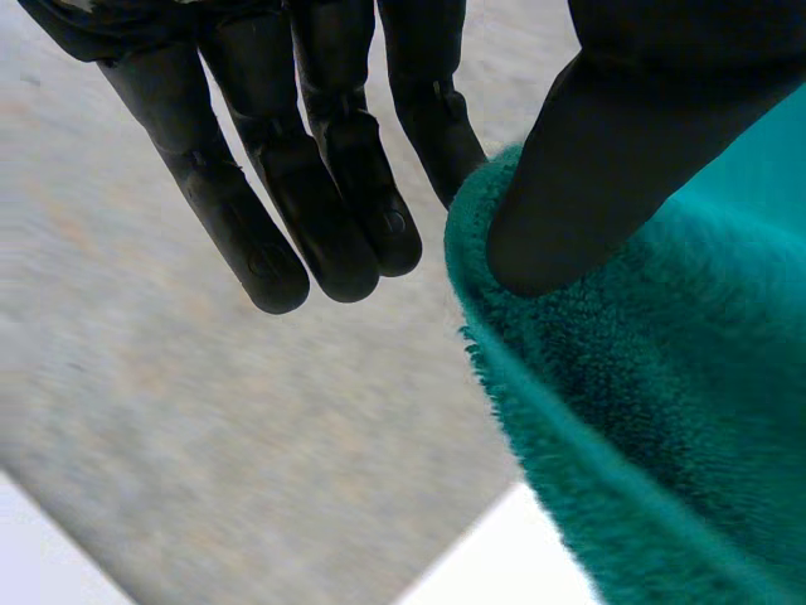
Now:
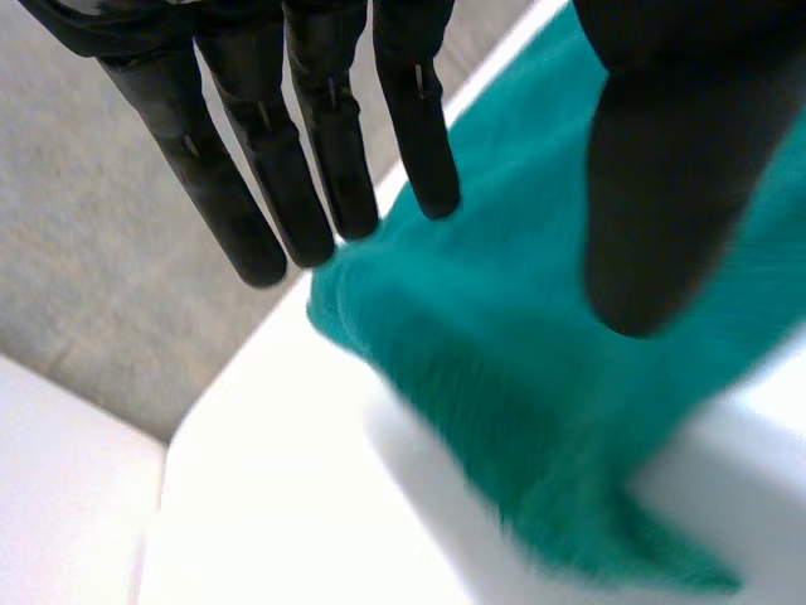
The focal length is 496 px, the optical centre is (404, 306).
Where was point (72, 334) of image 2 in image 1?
out of view
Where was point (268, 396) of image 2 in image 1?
out of view
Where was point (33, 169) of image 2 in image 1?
[232, 481]
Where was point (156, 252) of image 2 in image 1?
[306, 552]
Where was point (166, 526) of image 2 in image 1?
out of view
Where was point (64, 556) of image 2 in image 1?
out of view
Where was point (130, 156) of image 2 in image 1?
[303, 473]
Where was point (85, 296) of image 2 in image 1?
[243, 587]
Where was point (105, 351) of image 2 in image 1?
out of view
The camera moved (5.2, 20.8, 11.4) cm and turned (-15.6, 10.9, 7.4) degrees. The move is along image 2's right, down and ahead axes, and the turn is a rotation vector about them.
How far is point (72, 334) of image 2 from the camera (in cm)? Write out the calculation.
Same point in image 1: out of view, so can't triangulate
Depth by eye ≈ 49.6 cm
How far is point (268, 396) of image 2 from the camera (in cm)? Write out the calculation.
Same point in image 1: out of view, so can't triangulate
Depth by eye ≈ 41.1 cm
